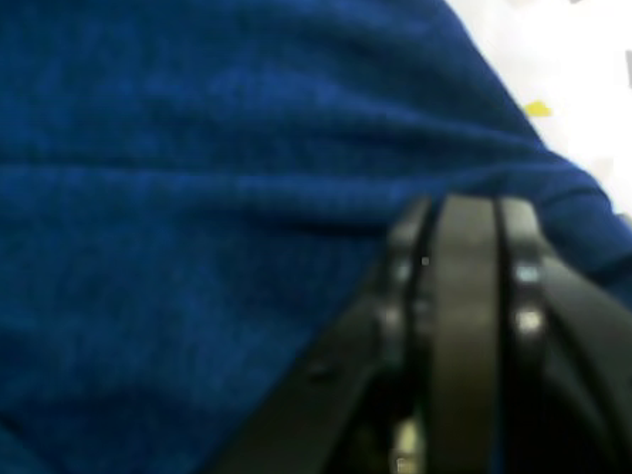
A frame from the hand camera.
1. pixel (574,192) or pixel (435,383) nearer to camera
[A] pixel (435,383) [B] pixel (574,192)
[A] pixel (435,383)
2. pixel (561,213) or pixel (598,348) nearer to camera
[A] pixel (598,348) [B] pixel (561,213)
[A] pixel (598,348)
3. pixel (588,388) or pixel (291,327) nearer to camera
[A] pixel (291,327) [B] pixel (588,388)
[B] pixel (588,388)
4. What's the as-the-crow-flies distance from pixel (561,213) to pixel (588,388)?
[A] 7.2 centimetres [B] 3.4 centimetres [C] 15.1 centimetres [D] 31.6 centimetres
[A] 7.2 centimetres
